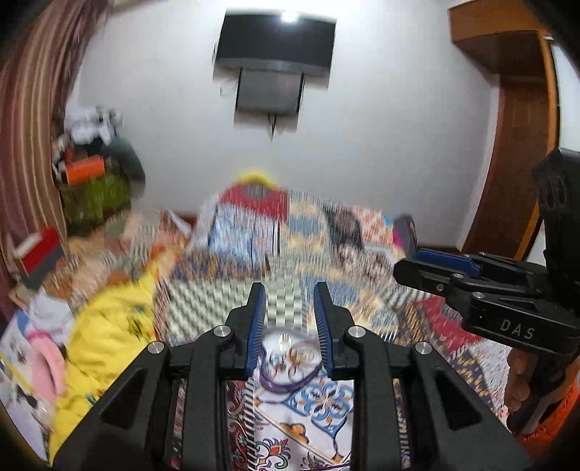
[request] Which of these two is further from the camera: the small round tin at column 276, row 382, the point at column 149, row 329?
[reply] Probably the point at column 149, row 329.
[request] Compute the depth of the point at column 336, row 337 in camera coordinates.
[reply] Roughly 7.9 cm from the viewpoint.
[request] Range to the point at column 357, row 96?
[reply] Depth: 123.8 cm.
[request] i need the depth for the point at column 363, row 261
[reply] About 70.3 cm from the camera.
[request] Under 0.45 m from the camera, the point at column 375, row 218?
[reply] no
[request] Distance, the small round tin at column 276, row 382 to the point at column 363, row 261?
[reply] Around 54.3 cm, point to point.
